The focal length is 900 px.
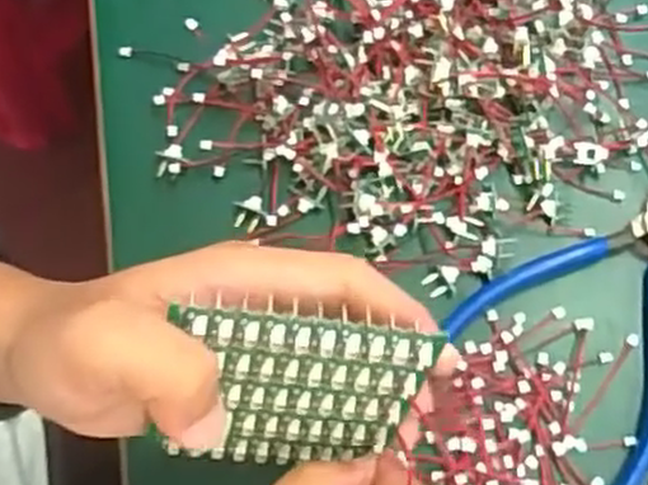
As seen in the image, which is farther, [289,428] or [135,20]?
[135,20]

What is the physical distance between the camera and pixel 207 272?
11.20 inches

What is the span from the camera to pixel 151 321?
10.24 inches

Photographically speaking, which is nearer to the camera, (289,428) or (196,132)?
(289,428)

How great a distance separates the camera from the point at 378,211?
0.402 meters

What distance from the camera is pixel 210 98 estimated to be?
0.432m

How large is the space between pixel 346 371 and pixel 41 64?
86.7 centimetres

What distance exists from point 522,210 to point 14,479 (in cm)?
31.9

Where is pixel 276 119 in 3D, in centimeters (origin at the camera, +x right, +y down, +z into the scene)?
(-2.2, -5.8, 42.1)

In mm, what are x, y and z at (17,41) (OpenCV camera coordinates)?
(-347, -230, 1033)

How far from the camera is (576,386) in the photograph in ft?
1.269

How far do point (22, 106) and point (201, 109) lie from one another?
74.3cm

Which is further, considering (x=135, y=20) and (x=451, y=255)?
(x=135, y=20)

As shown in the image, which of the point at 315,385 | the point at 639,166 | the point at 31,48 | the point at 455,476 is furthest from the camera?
the point at 31,48

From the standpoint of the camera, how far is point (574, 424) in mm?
382

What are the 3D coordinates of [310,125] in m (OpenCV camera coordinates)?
(-0.006, -0.055, 0.417)

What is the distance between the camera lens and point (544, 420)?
382mm

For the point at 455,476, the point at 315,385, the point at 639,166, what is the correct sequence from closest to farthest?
the point at 315,385 → the point at 455,476 → the point at 639,166

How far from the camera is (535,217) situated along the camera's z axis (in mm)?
410

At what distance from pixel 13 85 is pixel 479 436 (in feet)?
2.834

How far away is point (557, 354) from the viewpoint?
391 mm

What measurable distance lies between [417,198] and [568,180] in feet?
0.235

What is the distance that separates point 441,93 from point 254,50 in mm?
94
